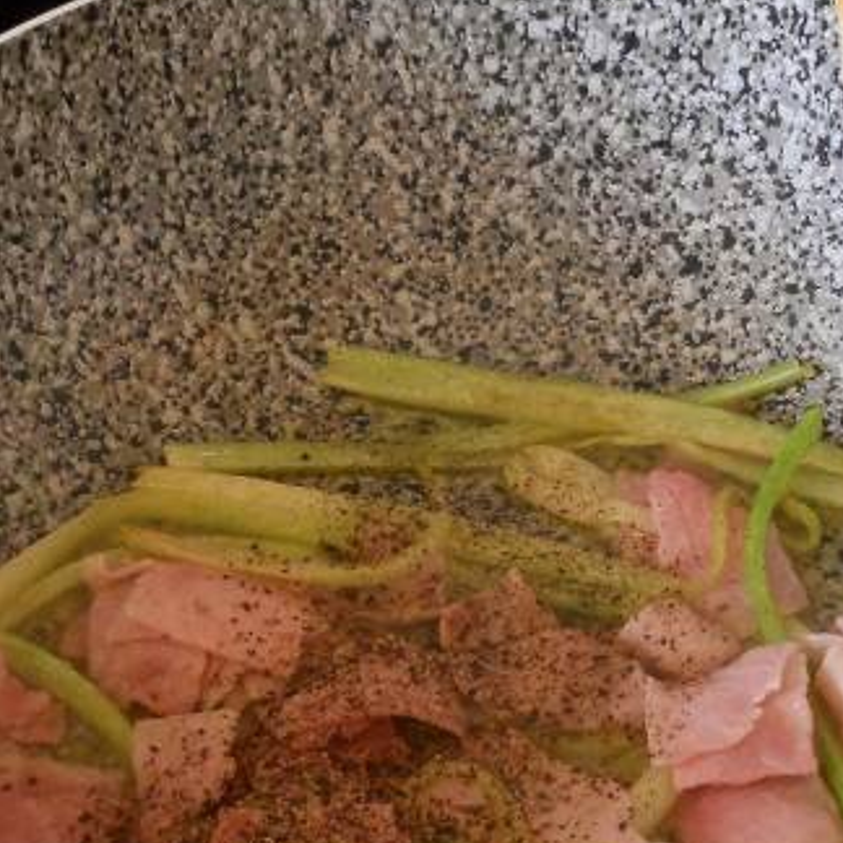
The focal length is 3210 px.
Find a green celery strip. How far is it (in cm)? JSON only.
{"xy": [435, 443], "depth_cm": 57.6}
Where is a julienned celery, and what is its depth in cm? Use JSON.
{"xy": [612, 420], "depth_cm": 57.6}
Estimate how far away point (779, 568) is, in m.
0.56
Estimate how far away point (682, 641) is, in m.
0.55
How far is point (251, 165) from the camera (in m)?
0.57
